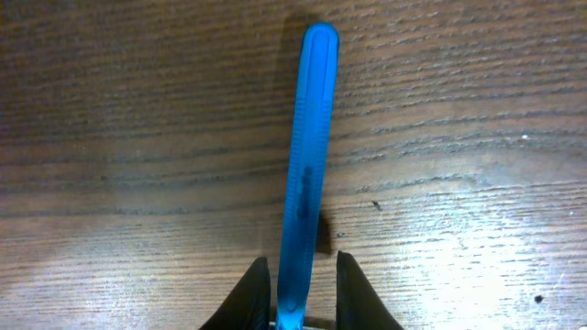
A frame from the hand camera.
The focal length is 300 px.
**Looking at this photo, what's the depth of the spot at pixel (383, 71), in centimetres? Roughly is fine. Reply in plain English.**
9 cm from the camera.

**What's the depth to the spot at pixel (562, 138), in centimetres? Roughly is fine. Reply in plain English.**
Maybe 9 cm.

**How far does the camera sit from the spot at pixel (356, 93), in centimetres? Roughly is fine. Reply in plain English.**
It's roughly 9 cm from the lens.

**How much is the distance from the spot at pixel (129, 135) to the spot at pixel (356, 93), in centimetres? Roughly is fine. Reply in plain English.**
Around 8 cm, point to point.

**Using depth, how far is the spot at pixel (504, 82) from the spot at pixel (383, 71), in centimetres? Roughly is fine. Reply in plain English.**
~4 cm

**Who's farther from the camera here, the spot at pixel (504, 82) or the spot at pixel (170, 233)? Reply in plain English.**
It would be the spot at pixel (170, 233).

